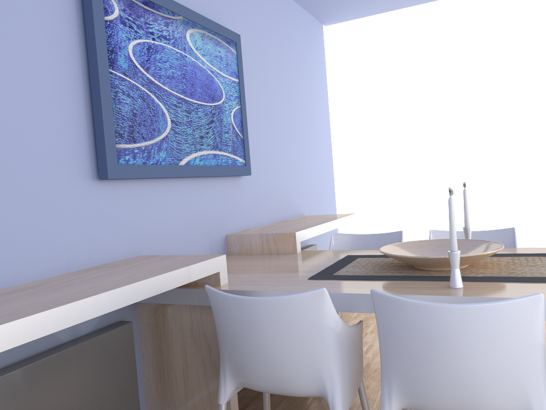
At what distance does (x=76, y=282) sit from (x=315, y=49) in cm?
358

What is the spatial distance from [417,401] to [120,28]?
6.08ft

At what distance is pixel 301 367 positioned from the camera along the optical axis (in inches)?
58.6

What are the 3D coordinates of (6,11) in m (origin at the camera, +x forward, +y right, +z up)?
(1.65, -0.93, 0.67)

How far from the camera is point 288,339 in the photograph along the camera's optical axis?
147 cm

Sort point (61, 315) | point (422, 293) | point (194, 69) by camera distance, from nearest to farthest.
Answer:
point (61, 315) → point (422, 293) → point (194, 69)

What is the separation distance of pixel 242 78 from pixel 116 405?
2.02 m

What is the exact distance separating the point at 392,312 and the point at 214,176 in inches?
62.5

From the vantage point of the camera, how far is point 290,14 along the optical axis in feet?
13.2

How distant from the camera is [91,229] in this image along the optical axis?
76.4 inches

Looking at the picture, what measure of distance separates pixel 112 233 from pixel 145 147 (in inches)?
16.5

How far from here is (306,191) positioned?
4121 millimetres

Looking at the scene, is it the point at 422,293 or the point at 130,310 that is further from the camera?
the point at 130,310

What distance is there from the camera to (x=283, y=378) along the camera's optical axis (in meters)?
1.52

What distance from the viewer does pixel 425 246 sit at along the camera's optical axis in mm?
2196

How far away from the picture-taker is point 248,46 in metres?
3.28

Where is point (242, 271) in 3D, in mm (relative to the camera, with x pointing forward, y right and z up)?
(2243, -145, -317)

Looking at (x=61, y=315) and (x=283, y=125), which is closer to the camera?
(x=61, y=315)

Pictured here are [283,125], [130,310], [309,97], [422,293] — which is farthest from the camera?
[309,97]

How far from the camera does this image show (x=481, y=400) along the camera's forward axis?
1266 millimetres

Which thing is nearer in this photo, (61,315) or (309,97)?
(61,315)

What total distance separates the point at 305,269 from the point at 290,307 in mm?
744

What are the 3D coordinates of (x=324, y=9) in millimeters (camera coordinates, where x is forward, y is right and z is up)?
(4369, 480, 1801)
